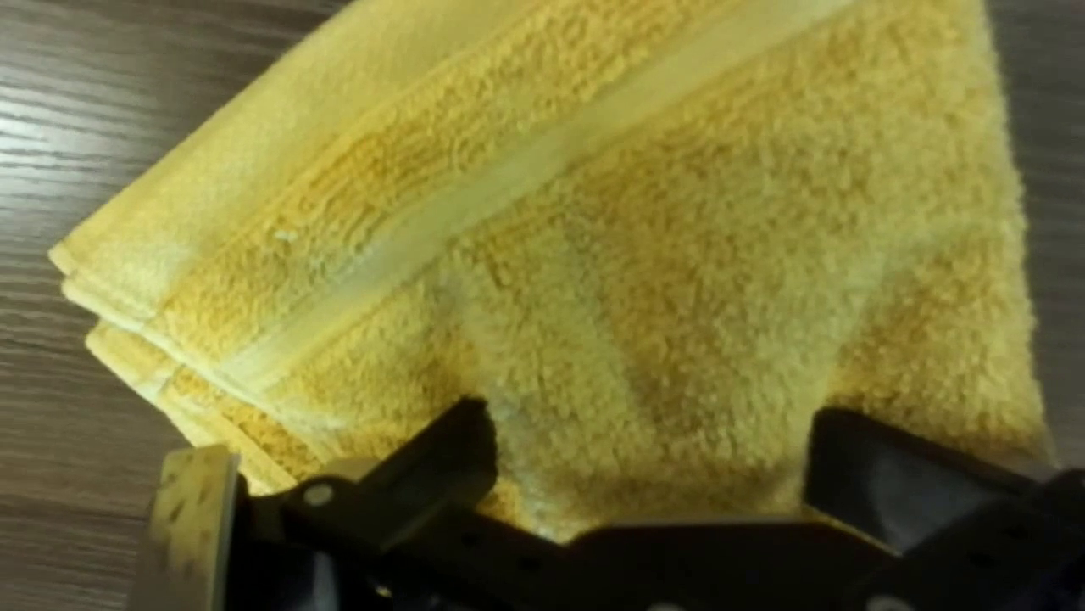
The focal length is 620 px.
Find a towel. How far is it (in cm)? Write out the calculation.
Position in the image: (678, 280)
Edge pixels: (59, 270), (1024, 270)
Apparent size = 1024 − 59 = 965 px
True size ≈ 19.7 cm
Distance = focal length × true size ÷ apparent size = 620 × 19.7 ÷ 965 = 12.7 cm
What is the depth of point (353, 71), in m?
0.12
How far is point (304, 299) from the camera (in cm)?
12.9
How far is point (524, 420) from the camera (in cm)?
13.6
